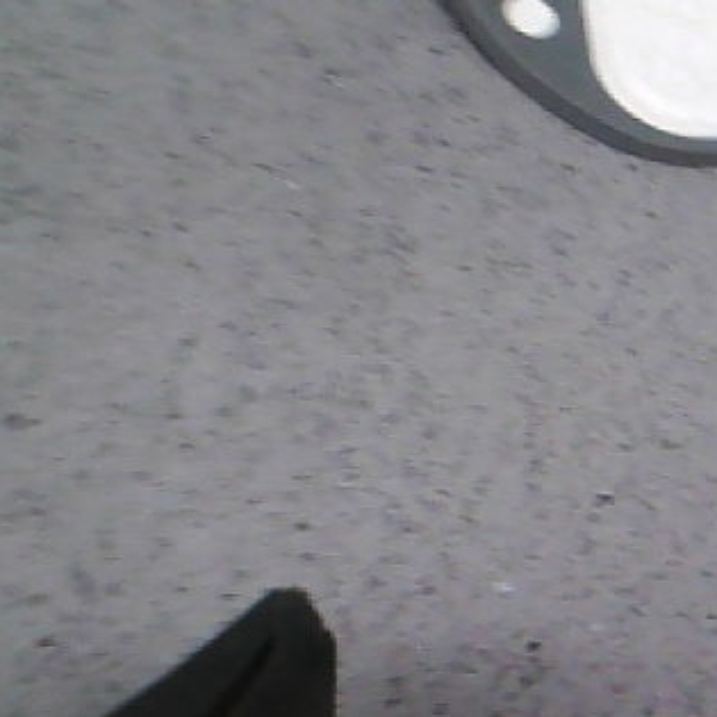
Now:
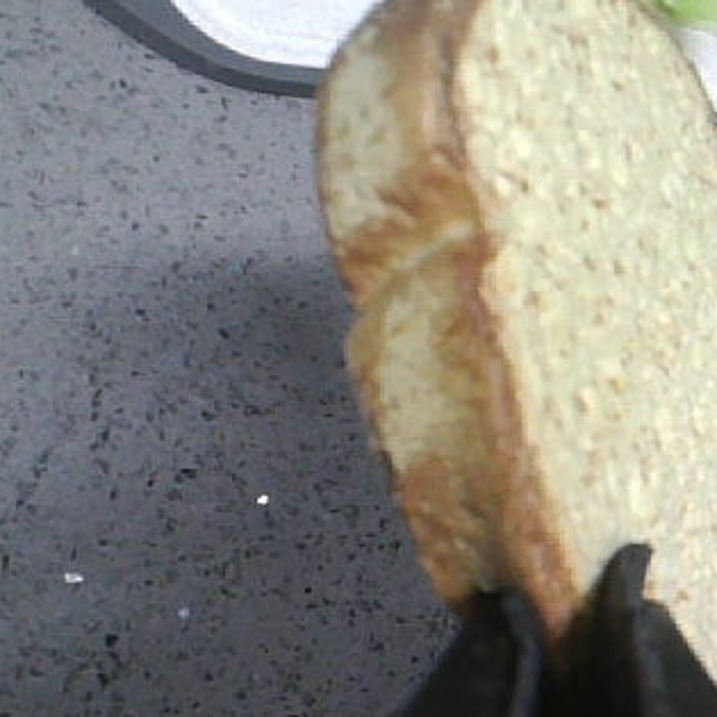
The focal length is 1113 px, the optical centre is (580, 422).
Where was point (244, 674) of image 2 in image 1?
[651, 692]
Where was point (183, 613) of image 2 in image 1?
[596, 627]
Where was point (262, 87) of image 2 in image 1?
[685, 161]
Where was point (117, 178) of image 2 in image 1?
[558, 244]
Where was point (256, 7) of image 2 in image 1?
[681, 91]
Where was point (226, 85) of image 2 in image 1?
[653, 161]
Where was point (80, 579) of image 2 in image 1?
[510, 588]
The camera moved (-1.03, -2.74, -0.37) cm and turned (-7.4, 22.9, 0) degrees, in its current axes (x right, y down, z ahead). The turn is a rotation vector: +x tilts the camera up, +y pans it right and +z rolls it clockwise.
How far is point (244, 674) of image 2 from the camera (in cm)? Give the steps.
Match in image 1: (651, 692)
Lens distortion: small
Corrected for the turn = (651, 692) rotated by (7.4, -22.9, 0) degrees = (194, 553)
Disparity in y = 553 - 674 = -121 px
Pixels from centre = 553 - 422 = 131 px
Depth = (focal length * move down - pixels from centre * move ahead) / disparity = (1113 * (-2.74) - 131 * (-0.37)) / (-121) = (-3049.62 - (-48.47)) / (-121) = -3001.15 / (-121) = 24.8 cm
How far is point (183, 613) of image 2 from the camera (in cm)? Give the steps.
Match in image 1: (596, 627)
Lens distortion: small
Corrected for the turn = (596, 627) rotated by (7.4, -22.9, 0) degrees = (132, 489)
Disparity in y = 489 - 613 = -124 px
Pixels from centre = 489 - 422 = 67 px
Depth = (focal length * move down - pixels from centre * move ahead) / disparity = (1113 * (-2.74) - 67 * (-0.37)) / (-124) = (-3049.62 - (-24.79)) / (-124) = -3024.83 / (-124) = 24.4 cm
